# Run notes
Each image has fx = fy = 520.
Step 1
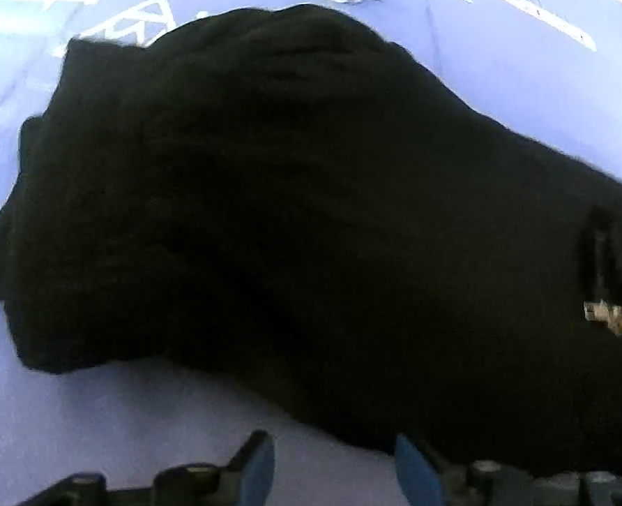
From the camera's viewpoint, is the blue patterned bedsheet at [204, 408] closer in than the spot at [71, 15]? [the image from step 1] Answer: yep
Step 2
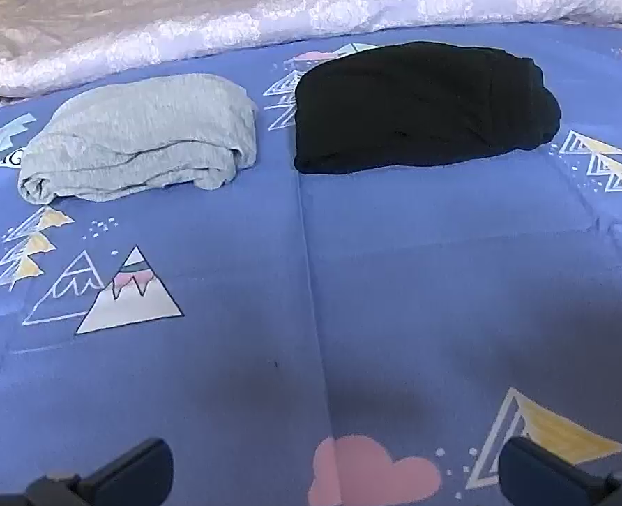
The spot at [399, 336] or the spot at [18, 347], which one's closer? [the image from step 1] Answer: That's the spot at [18, 347].
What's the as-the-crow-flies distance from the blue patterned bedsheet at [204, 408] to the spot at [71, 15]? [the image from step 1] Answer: Just about 27.5 cm.
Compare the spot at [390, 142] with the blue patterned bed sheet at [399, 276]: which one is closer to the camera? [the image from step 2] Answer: The blue patterned bed sheet at [399, 276] is nearer the lens.
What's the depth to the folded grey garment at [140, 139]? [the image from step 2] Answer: Roughly 51.2 cm from the viewpoint.
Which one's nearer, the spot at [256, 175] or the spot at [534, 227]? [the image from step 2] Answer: Should be the spot at [534, 227].
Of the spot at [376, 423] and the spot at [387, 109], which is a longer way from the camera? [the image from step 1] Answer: The spot at [387, 109] is more distant.
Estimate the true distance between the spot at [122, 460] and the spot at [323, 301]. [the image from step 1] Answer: I get 9.0 cm.
